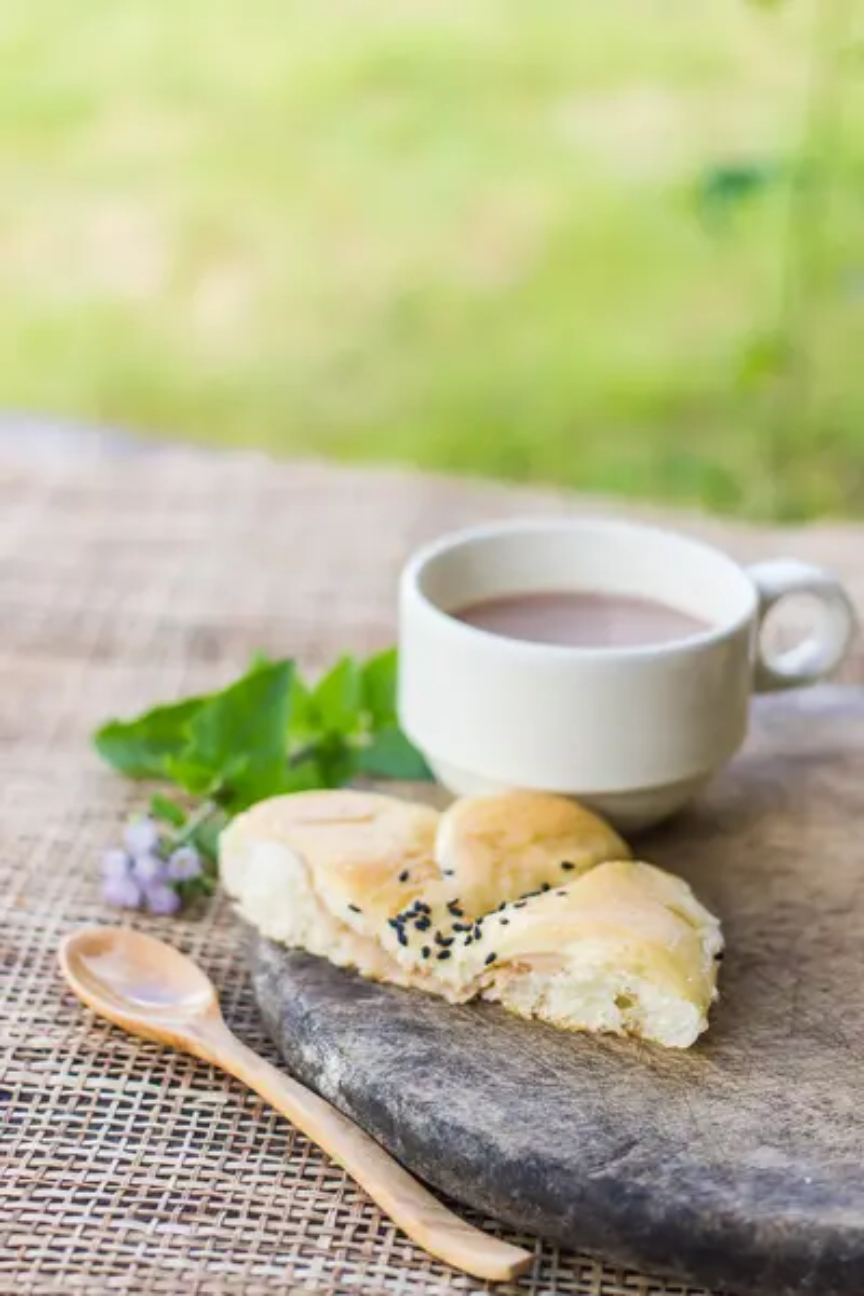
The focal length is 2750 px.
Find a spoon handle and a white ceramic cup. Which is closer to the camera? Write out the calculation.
Spoon handle: pixel (363, 1163), depth: about 56.4 cm
White ceramic cup: pixel (599, 694), depth: about 64.0 cm
Comparison: 56.4 < 64.0
Answer: spoon handle
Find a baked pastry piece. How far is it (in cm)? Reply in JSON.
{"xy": [480, 908], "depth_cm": 61.0}
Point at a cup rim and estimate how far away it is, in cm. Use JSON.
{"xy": [571, 651], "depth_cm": 63.8}
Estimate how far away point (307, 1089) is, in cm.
58.9
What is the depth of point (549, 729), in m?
0.644
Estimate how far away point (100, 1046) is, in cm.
61.0
